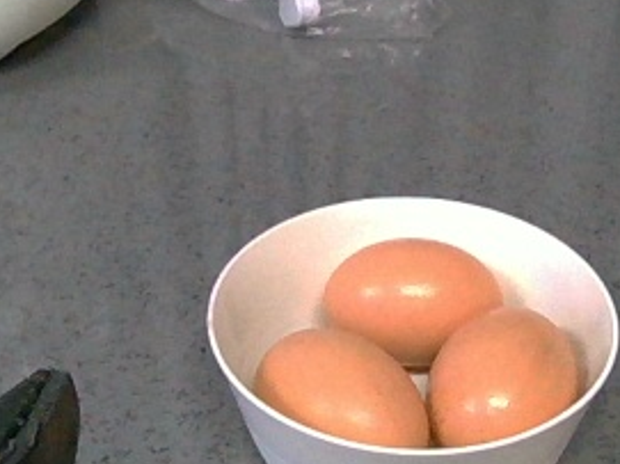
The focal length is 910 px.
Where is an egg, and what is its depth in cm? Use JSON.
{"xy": [506, 373], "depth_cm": 24.6}
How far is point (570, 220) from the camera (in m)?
0.397
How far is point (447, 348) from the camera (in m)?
0.263
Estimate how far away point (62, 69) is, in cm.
54.0
